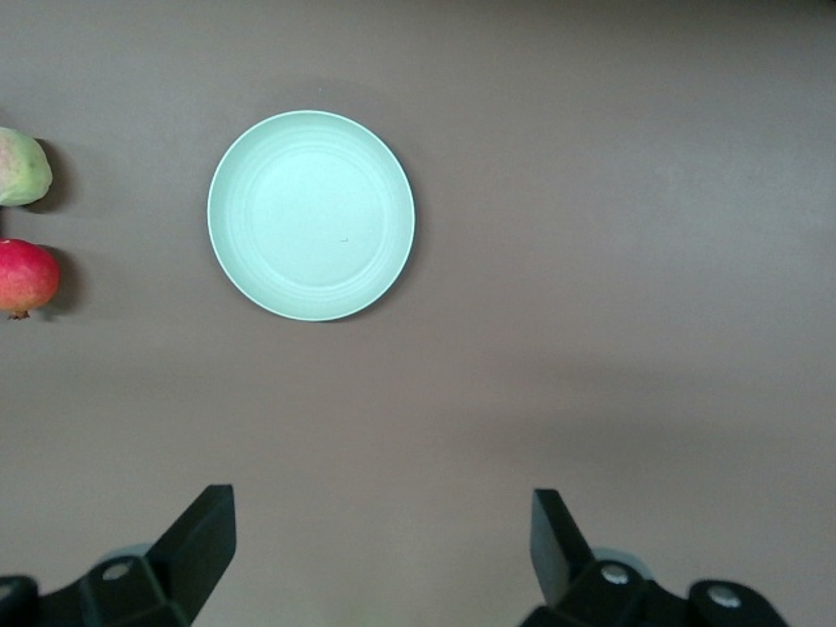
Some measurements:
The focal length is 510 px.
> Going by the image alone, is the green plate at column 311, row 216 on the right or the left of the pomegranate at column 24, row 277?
Right
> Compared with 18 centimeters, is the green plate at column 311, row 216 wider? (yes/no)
Yes
